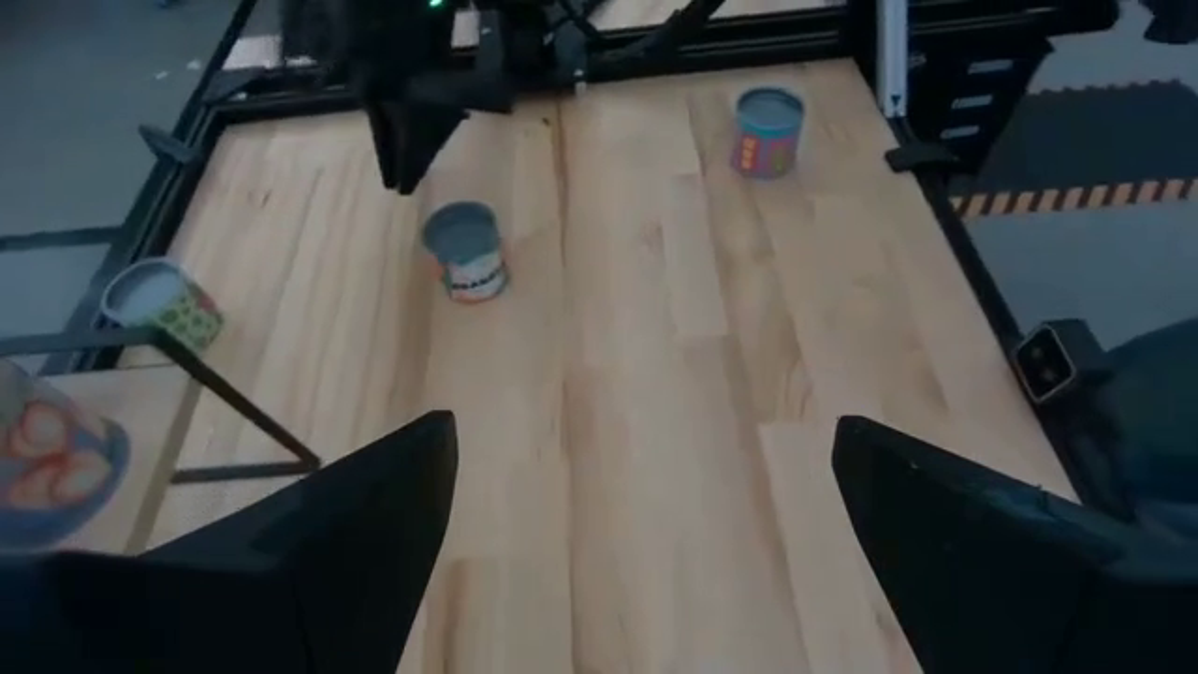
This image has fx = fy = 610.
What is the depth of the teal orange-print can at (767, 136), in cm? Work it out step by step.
Physical span ~ 8.2 cm
Edges: (764, 179), (771, 89)
Apparent span = sqrt((771 - 764)**2 + (179 - 89)**2) = 90 px
Depth = focal length * physical span / apparent span = 610 * 8.2 / 90 = 55.6 cm
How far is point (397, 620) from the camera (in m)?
0.08
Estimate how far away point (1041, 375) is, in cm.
42.0
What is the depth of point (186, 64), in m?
2.48
